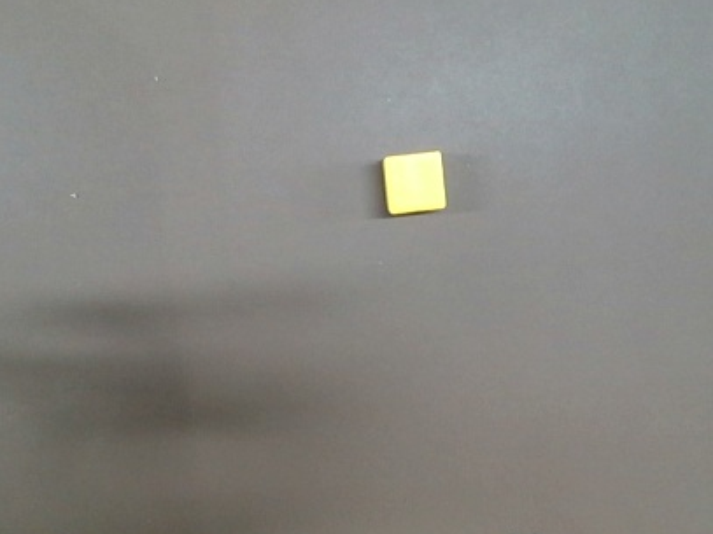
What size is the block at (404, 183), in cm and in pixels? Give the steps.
Actual size: about 5.2 cm
Edge pixels: (384, 186), (443, 180)
Size in the image = sqrt((443 - 384)^2 + (186 - 180)^2) = 59 px
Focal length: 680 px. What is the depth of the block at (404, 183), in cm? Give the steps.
Depth = focal length * actual size / size in the image = 680 * 5.2 / 59 = 59.9 cm
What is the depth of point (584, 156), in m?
0.630
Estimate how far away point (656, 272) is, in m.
0.648
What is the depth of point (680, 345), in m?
0.661
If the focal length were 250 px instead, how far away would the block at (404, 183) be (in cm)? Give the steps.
Depth = focal length * actual size / size in the image = 250 * 5.2 / 59 = 22.0 cm
